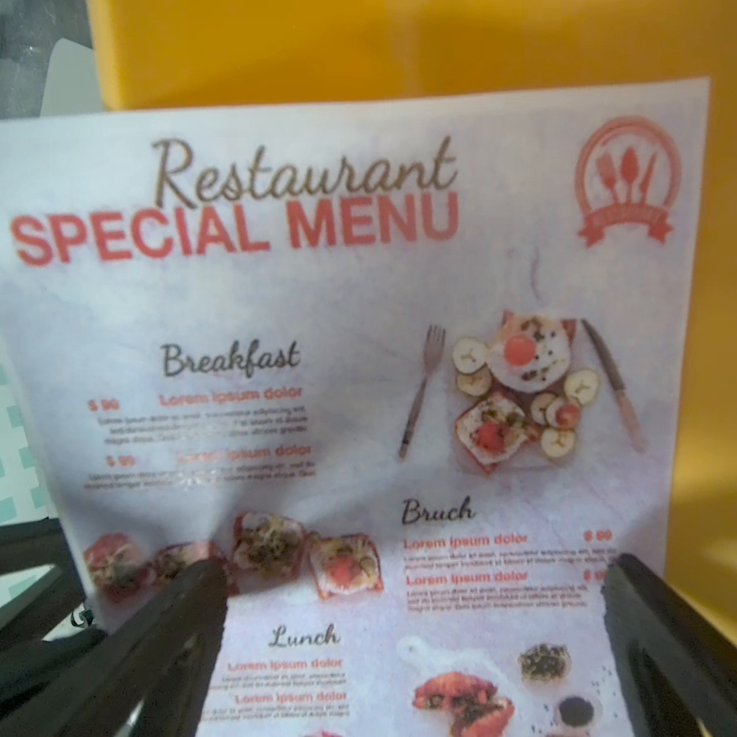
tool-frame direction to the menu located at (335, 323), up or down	up
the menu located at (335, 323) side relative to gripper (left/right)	left
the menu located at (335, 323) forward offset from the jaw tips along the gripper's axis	18 mm
